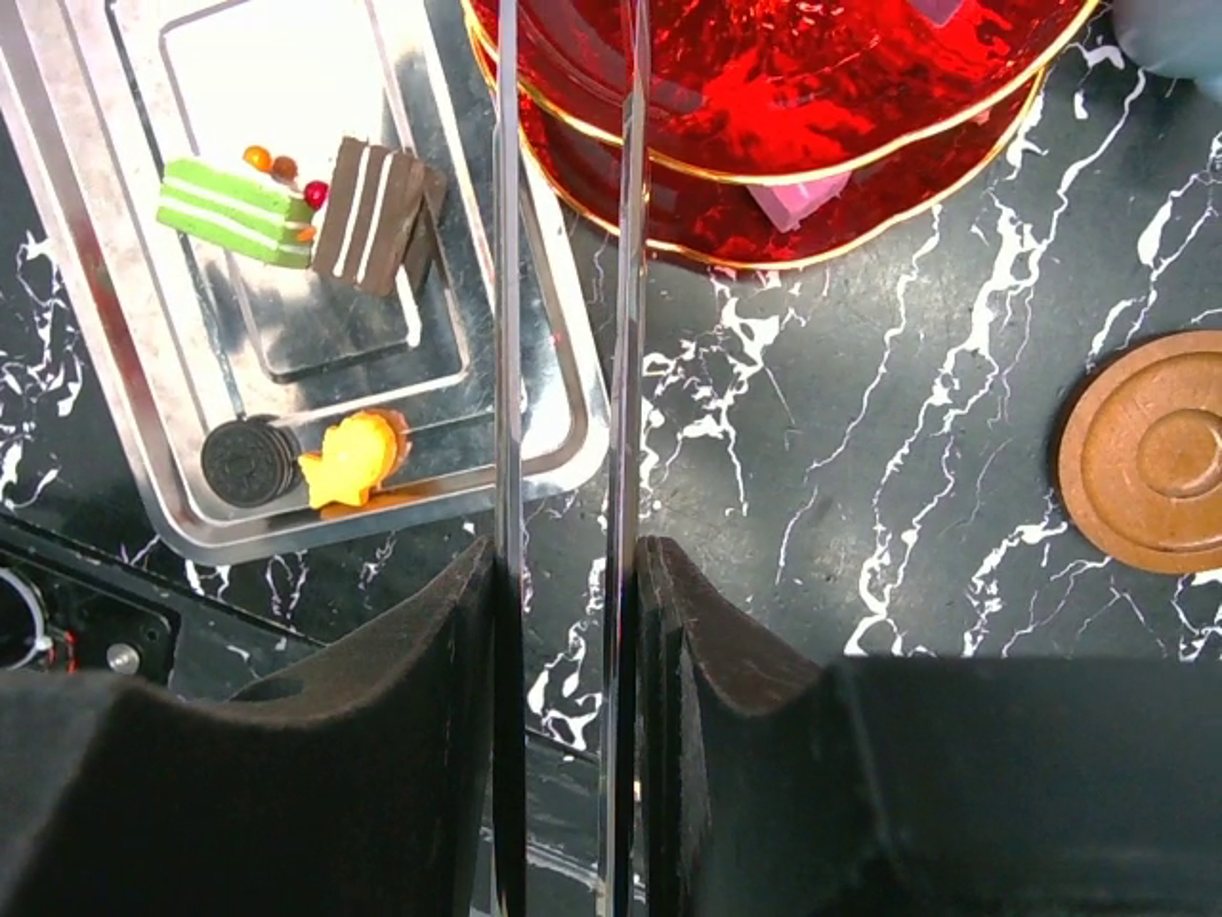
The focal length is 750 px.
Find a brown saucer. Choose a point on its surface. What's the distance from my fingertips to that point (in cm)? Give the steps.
Where the fingertips would meet: at (571, 550), depth ≈ 14.9 cm
Brown saucer: at (1138, 463), depth ≈ 33.5 cm
Forward = object depth − fingertip depth = 33.5 − 14.9 = 18.6 cm
Right of the fingertips ≈ 24.5 cm
Down from the fingertips ≈ -1.8 cm
Straight-line distance = √(forward² + right² + down²) = √(18.6² + 24.5² + (-1.8)²) = 30.8 cm
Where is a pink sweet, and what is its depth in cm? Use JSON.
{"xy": [787, 205], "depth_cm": 30.2}
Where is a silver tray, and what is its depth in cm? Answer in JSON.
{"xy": [205, 335], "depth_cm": 38.8}
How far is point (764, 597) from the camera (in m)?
0.378
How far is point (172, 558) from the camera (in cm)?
41.9
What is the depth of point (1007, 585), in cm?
36.1
